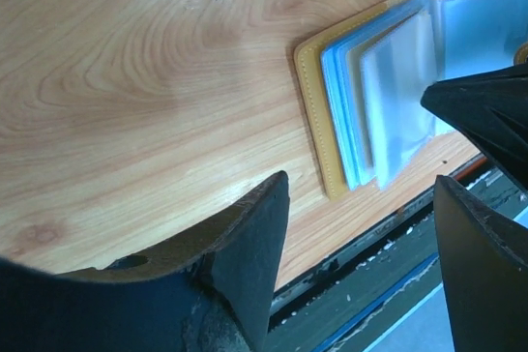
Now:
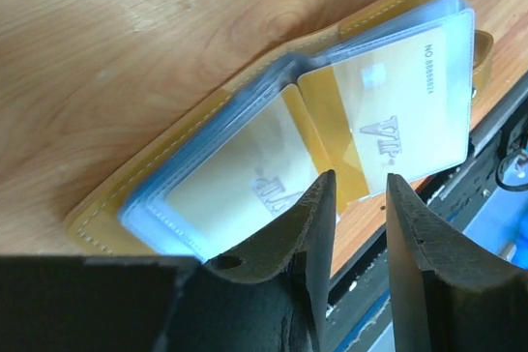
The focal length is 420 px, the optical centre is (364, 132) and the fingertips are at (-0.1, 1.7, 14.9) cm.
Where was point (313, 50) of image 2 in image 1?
out of view
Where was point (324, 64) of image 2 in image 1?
[443, 3]
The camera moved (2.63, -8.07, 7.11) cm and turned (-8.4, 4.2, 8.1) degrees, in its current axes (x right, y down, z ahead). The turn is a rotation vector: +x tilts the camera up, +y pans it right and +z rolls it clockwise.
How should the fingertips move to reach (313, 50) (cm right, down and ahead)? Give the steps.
In image 1: out of view, so can't triangulate
Depth by eye: about 14.0 cm
Right of the camera = (x - centre x) * depth / focal length = (313 - 364) * 14.0 / 420 = -1.7 cm
Down from the camera = (y - centre y) * depth / focal length = (50 - 132) * 14.0 / 420 = -2.7 cm
From the fingertips = (right, down, depth) - fingertips = (-1.7, -2.7, 14.0) - (-0.1, 1.7, 14.9) = (-1.6, -4.4, -0.9) cm
Would the fingertips close on that exact spot? no
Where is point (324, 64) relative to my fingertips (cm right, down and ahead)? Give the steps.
In image 1: (443, 3)
Lens distortion: small
Corrected for the turn = (443, 3) rotated by (8.4, -4.2, -8.1) degrees = (391, -75)
Shift in y = -75 - 64 = -139 px
Pixels from centre = -75 - 132 = -207 px
Depth = (focal length * move down - pixels from centre * move ahead) / shift = (420 * (-8.07) - (-207) * 7.11) / (-139) = (-3389.4 - (-1471.77)) / (-139) = -1917.63 / (-139) = 13.8 cm
Right of the camera = (x - centre x) * depth / focal length = (324 - 364) * 13.8 / 420 = -1.3 cm
Down from the camera = (y - centre y) * depth / focal length = (64 - 132) * 13.8 / 420 = -2.2 cm
From the fingertips = (right, down, depth) - fingertips = (-1.3, -2.2, 13.8) - (-0.1, 1.7, 14.9) = (-1.2, -3.9, -1.1) cm
Would the fingertips close on that exact spot? no
